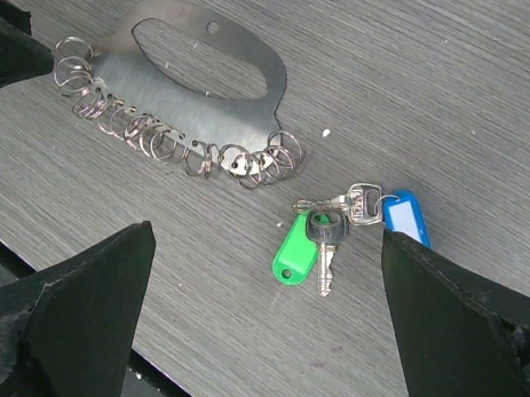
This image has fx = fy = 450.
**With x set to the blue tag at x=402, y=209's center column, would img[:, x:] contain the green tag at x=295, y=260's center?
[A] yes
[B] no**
B

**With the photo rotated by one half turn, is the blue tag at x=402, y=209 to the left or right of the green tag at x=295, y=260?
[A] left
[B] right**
A

